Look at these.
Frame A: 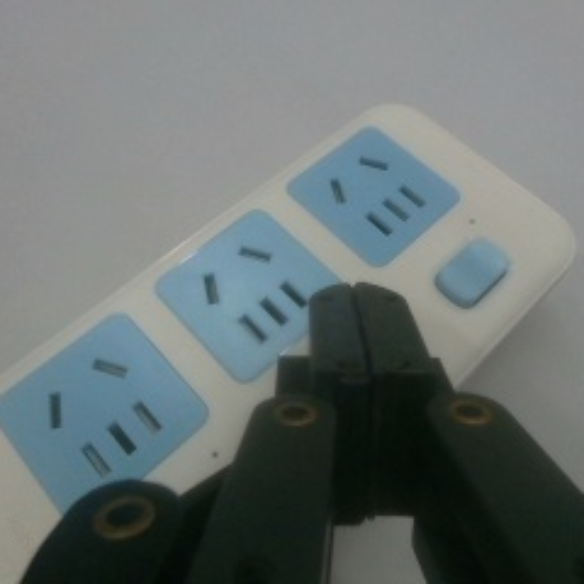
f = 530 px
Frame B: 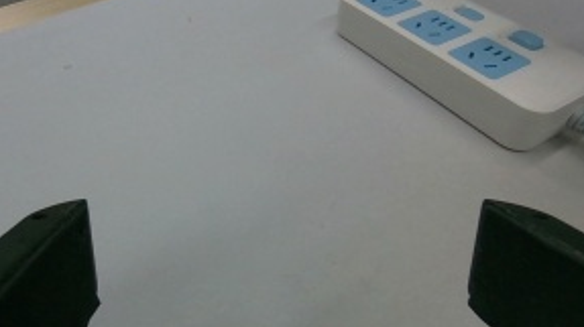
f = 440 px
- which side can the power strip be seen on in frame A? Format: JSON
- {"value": "right"}
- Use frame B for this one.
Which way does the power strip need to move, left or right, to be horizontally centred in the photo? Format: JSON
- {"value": "left"}
